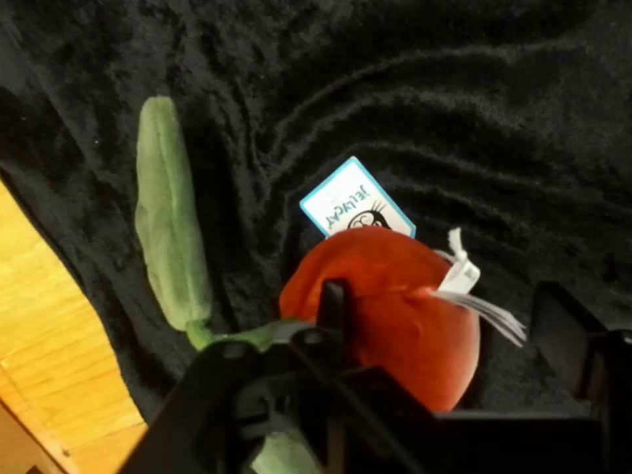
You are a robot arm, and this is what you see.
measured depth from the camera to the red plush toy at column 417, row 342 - 5.7 in
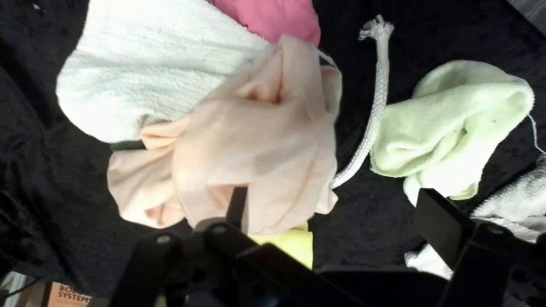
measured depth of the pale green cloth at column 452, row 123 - 11.4 in
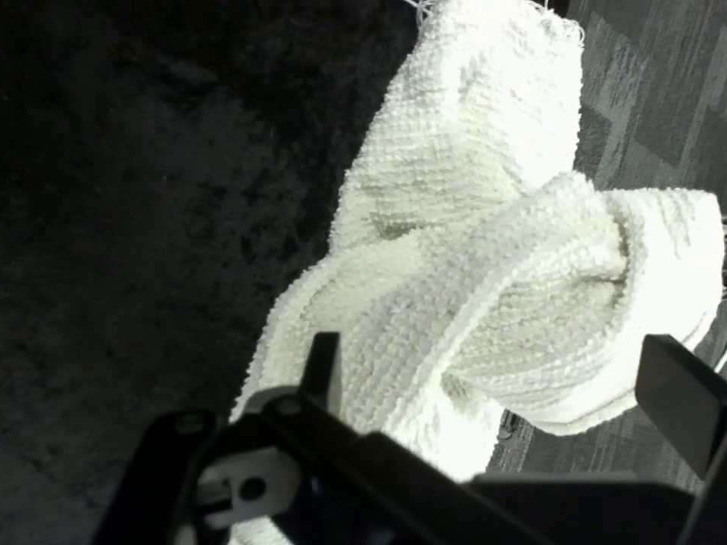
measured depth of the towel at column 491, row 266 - 7.0 in
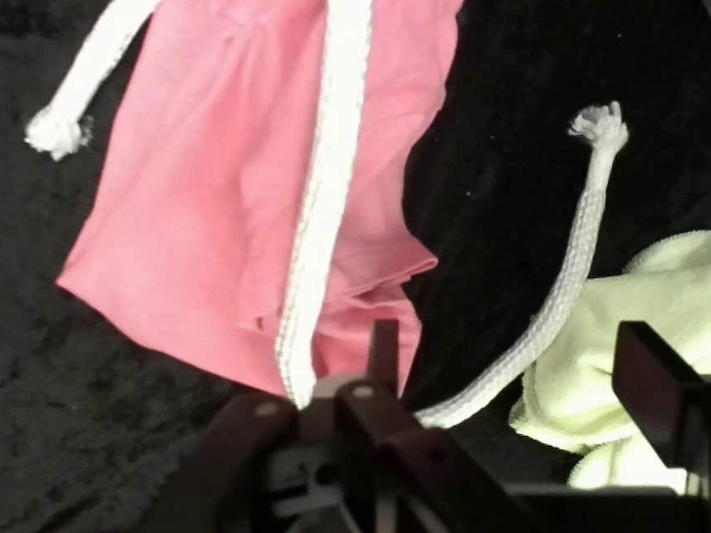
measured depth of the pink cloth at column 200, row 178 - 9.4 in
